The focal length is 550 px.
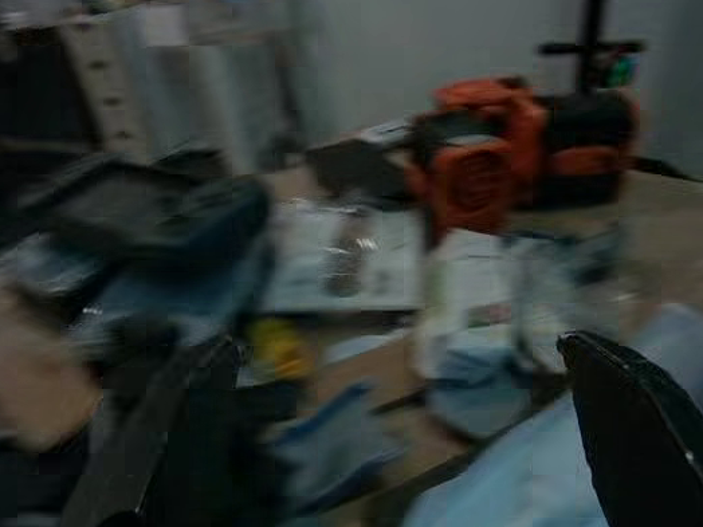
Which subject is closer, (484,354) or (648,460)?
(648,460)

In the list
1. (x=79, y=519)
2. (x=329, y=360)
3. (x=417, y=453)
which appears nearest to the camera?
(x=79, y=519)

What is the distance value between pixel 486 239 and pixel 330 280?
4.68 inches

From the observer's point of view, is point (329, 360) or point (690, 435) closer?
point (690, 435)

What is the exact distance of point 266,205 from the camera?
0.40 m

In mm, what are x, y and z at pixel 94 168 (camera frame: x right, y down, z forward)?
(-210, -78, 453)

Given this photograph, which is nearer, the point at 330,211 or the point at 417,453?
the point at 417,453

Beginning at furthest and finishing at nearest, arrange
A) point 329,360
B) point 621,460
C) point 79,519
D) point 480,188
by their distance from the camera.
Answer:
1. point 480,188
2. point 329,360
3. point 621,460
4. point 79,519

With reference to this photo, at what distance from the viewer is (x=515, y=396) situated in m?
0.27

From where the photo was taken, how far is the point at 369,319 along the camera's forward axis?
35.4cm

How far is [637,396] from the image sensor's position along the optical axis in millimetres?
81

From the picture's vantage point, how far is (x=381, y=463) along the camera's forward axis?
0.24 meters

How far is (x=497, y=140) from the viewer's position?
414mm

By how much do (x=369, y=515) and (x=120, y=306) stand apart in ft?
0.65

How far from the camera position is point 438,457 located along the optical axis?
0.25m

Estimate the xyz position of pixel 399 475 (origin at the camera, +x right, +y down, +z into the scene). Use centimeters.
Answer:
(2.2, 9.6, 24.3)

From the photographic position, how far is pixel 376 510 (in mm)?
224

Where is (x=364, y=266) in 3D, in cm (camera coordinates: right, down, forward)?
(1.0, 0.2, 38.5)

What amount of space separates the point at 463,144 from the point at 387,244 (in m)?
0.10

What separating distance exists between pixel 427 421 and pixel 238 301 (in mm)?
135

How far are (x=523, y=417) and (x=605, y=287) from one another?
14.7 cm

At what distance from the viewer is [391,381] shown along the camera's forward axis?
29.5 centimetres

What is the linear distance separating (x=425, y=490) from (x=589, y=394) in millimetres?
148
